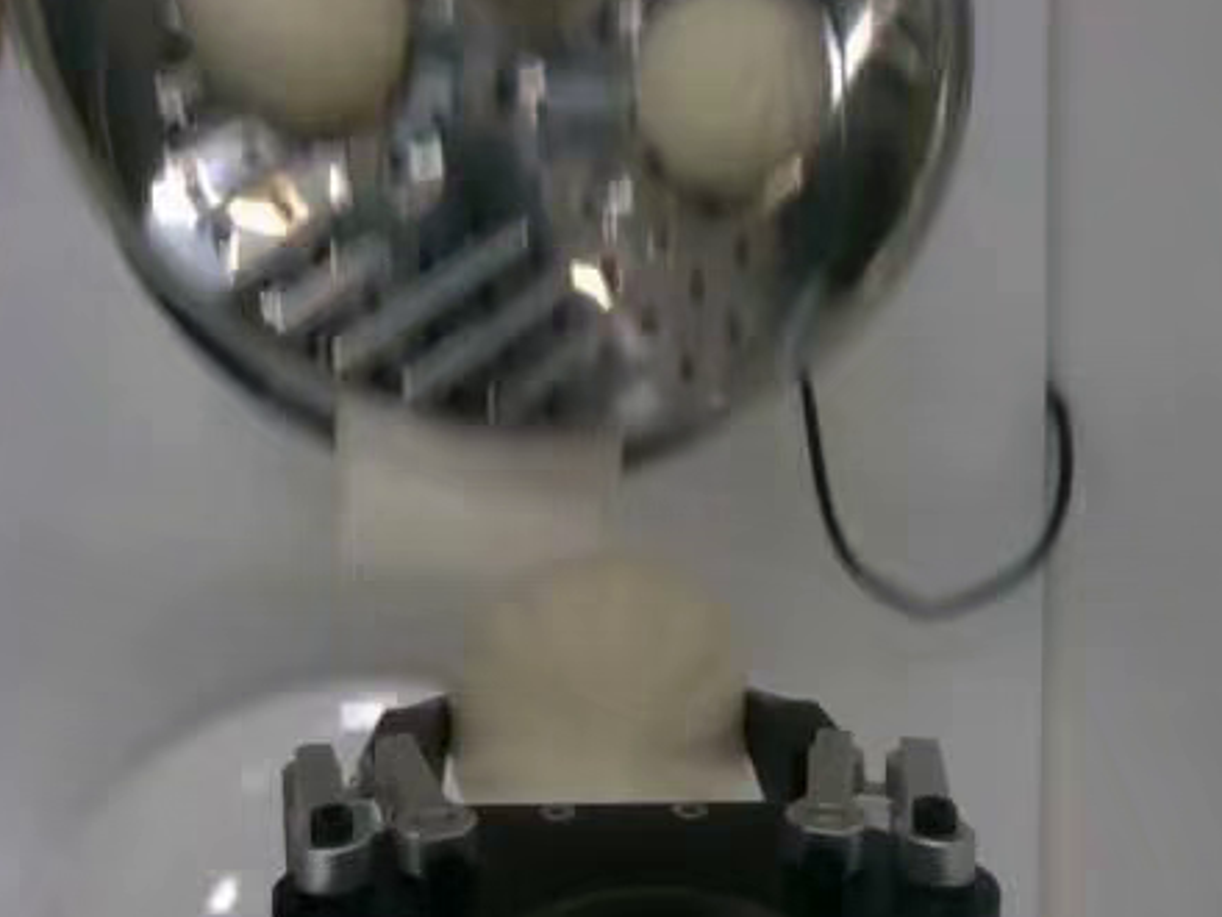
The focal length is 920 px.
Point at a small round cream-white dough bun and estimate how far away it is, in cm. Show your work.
Pixel: (304, 43)
Endpoints: (198, 58), (404, 58)
Size in the image = 404 - 198 = 206 px
Actual size ≈ 6.9 cm
Distance from the camera = focal length · actual size / size in the image = 920 · 6.9 / 206 = 30.8 cm
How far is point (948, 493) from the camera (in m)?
0.515
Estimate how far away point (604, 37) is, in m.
0.350
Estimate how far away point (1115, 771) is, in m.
0.509
